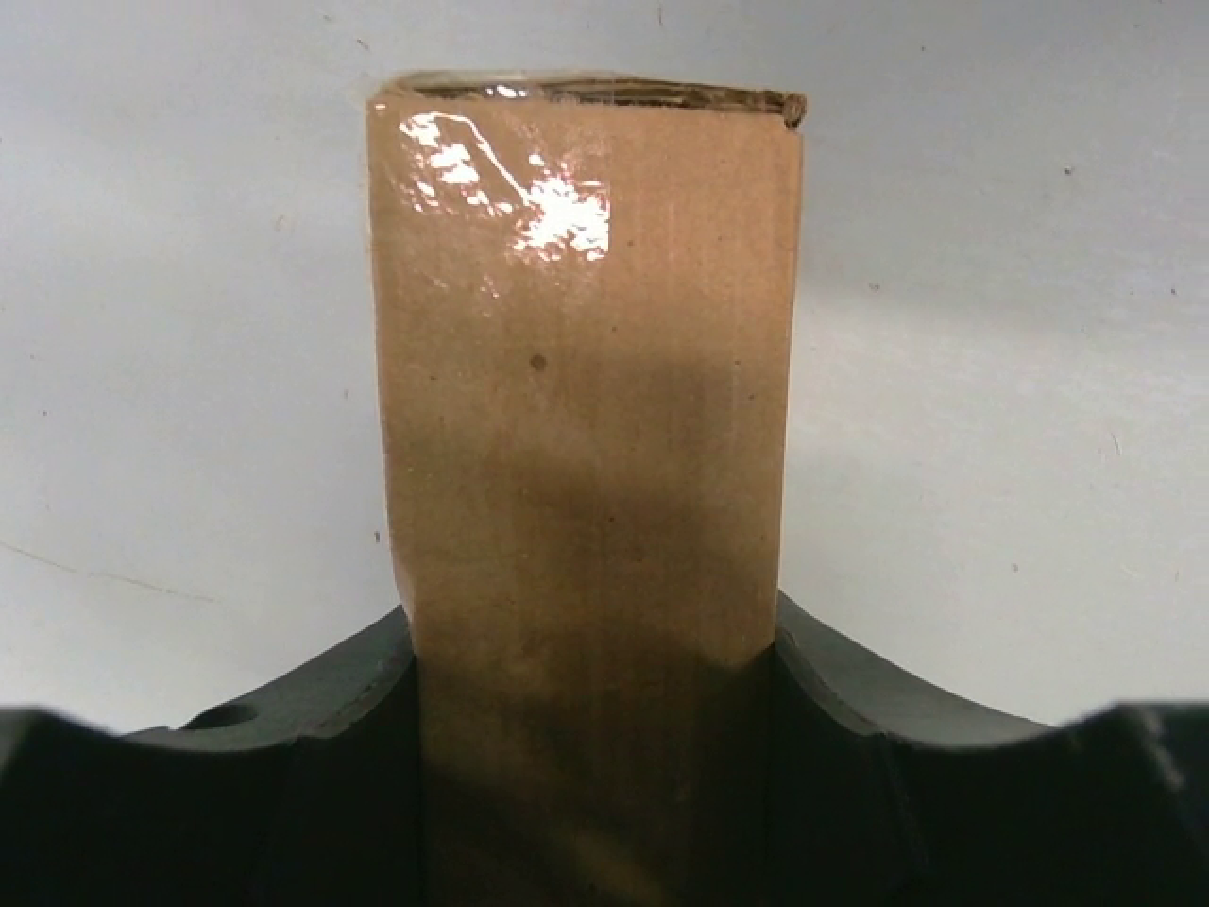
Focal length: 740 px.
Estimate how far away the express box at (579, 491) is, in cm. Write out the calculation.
Real span ≈ 5.1 cm
Edges: (386, 490), (781, 494)
Span in pixels = √((781 - 386)² + (494 - 490)²) = 395 px
Depth = focal length · real span / span in pixels = 740 · 5.1 / 395 = 9.6 cm
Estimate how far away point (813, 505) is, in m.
0.179
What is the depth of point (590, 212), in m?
0.088
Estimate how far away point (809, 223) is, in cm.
16.9
